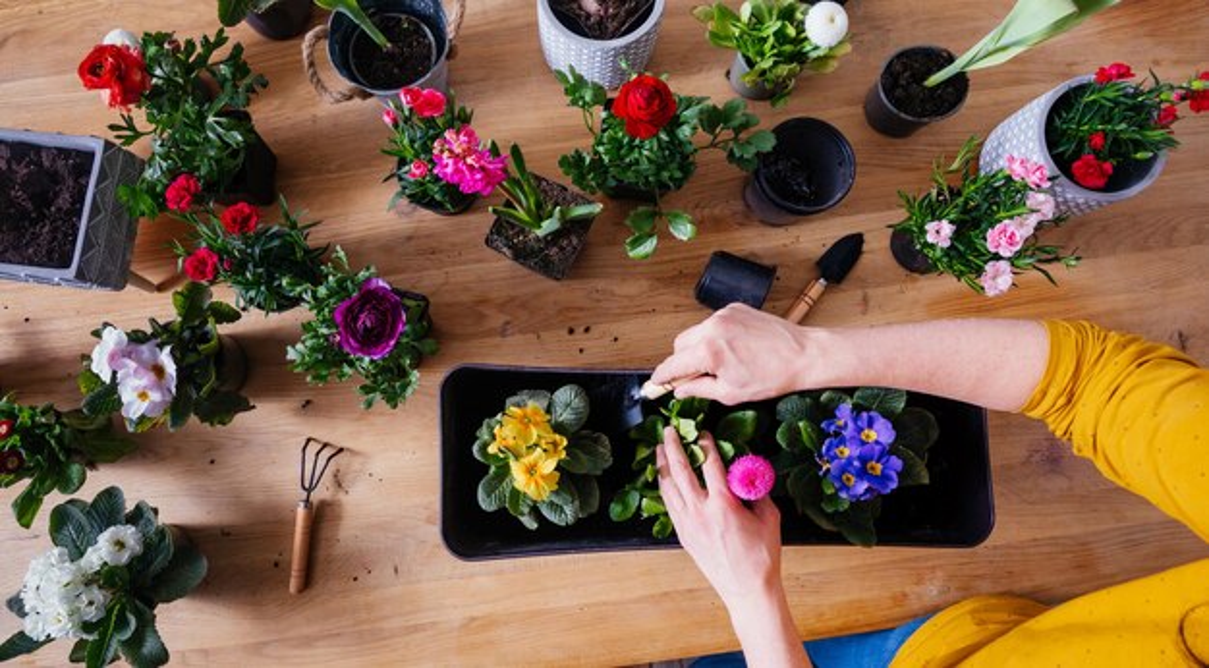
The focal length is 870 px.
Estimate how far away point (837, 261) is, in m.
0.933
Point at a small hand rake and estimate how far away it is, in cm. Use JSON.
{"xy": [308, 510], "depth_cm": 90.5}
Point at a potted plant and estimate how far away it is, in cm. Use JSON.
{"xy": [653, 147], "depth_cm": 83.4}
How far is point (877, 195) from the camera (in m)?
0.968
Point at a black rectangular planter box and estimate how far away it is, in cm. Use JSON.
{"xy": [622, 412], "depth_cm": 89.1}
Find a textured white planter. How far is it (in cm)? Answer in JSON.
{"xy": [1038, 151], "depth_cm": 85.1}
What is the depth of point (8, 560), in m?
0.911
